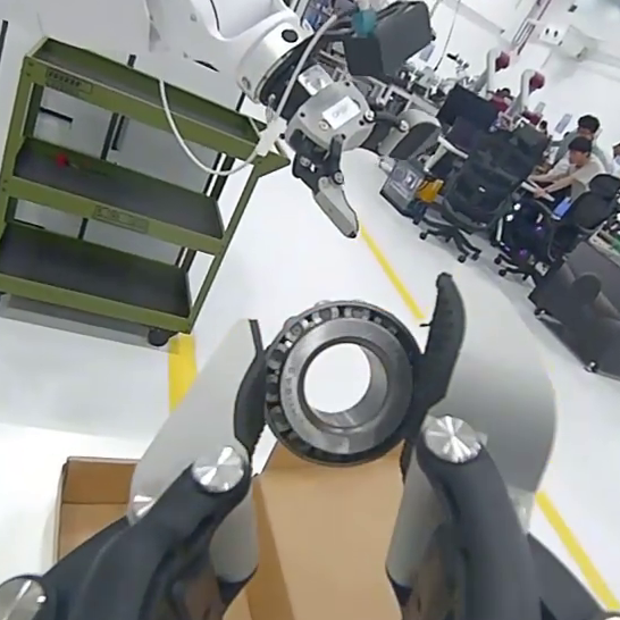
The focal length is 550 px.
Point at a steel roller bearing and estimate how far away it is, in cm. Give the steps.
Location: (367, 430)
Edge pixels: (322, 462), (353, 302)
Apparent size = √((353 - 322)² + (462 - 302)²) = 163 px
Real size ≈ 3.7 cm
Depth = focal length · real size / apparent size = 550 · 3.7 / 163 = 12.5 cm
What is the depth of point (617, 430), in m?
2.882
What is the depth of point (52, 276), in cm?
166.0
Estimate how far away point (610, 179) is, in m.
3.538
